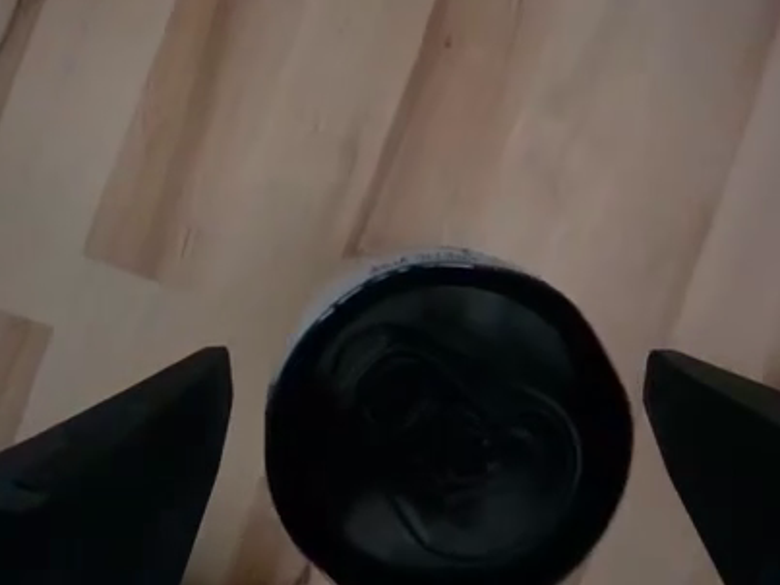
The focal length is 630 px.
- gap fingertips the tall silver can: 0.017 meters
